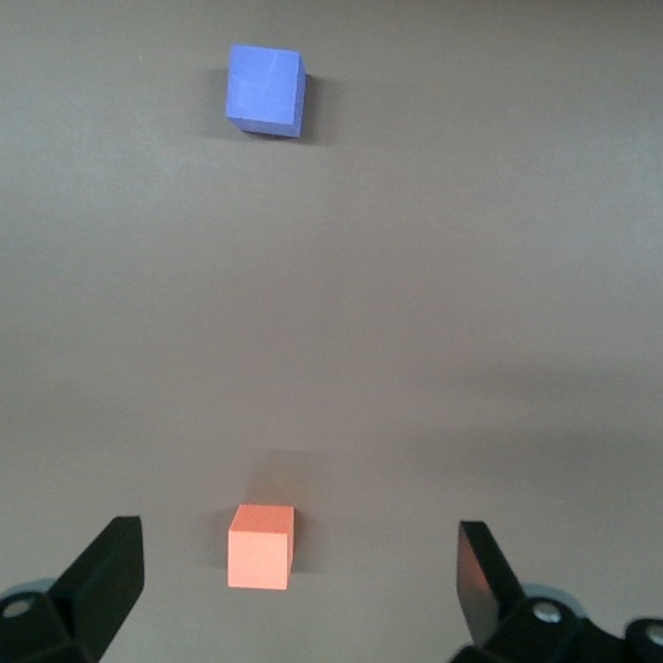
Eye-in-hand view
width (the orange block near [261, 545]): 65 mm
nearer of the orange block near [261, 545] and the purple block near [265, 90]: the purple block
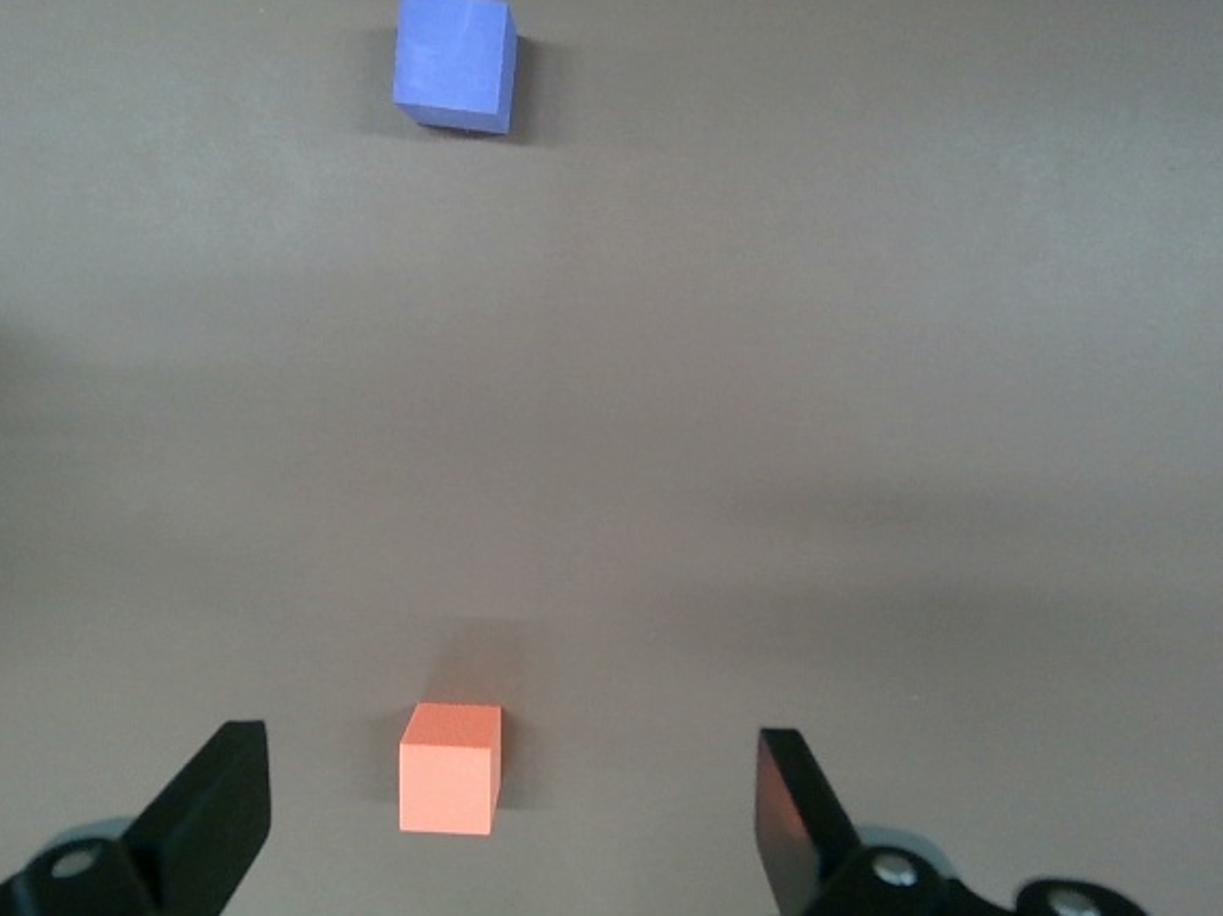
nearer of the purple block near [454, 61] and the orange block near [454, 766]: the purple block
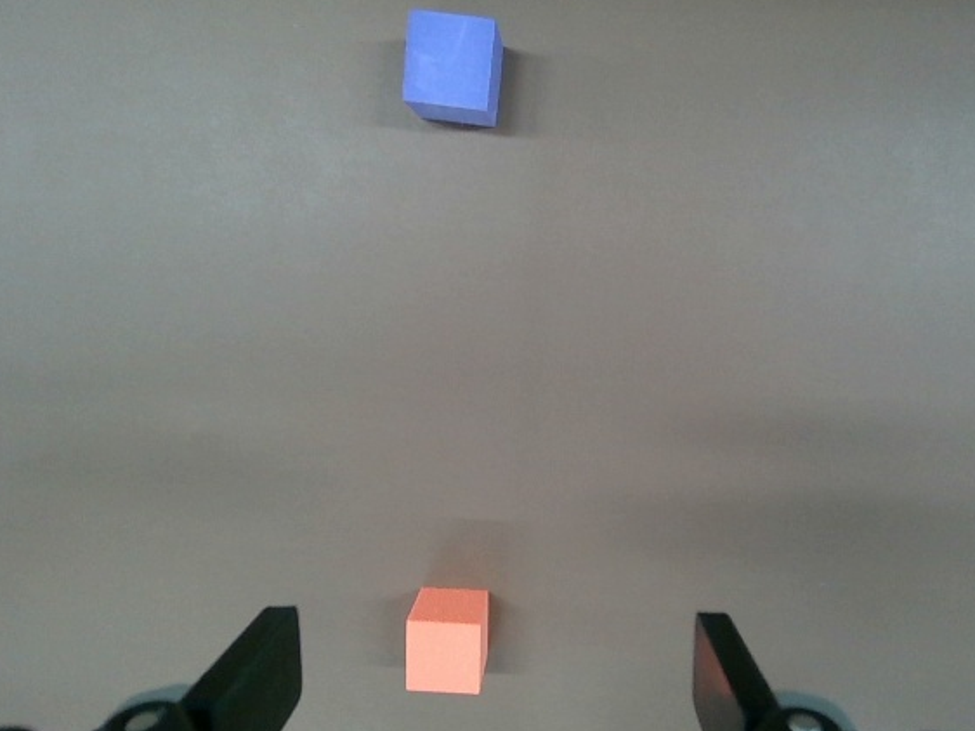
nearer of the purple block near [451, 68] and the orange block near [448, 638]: the purple block
